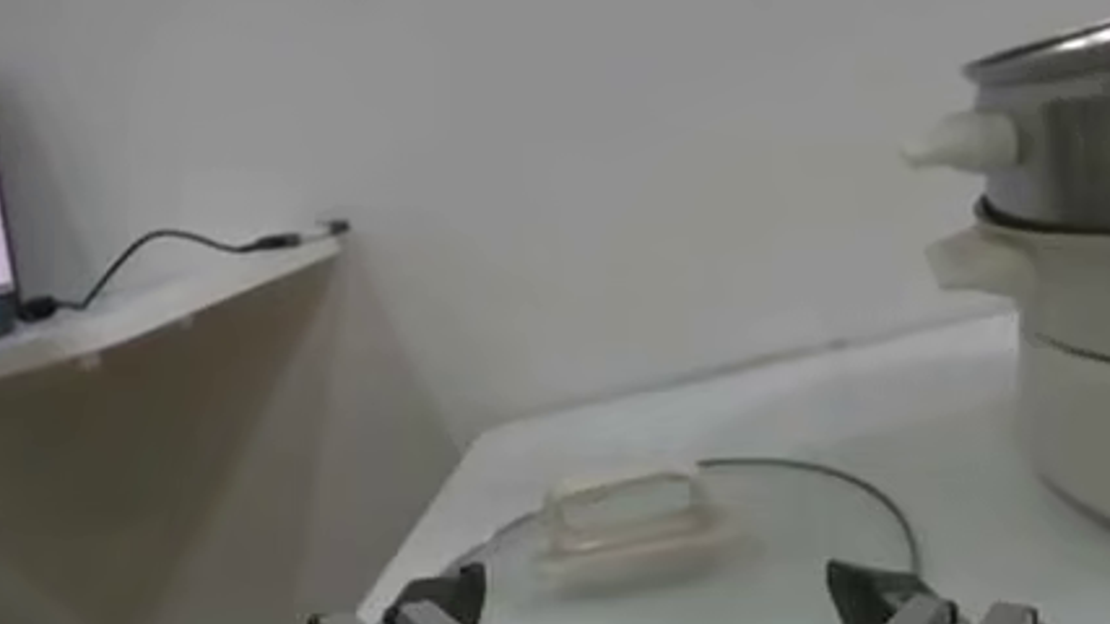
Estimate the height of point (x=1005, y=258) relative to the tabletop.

Its height is 13.5 centimetres.

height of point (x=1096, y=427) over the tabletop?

Its height is 5.9 centimetres.

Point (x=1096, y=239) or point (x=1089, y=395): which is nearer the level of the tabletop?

It's point (x=1089, y=395).

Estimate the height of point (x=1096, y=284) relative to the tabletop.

Its height is 12.7 centimetres.

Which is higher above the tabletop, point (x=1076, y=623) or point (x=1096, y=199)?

It's point (x=1096, y=199).

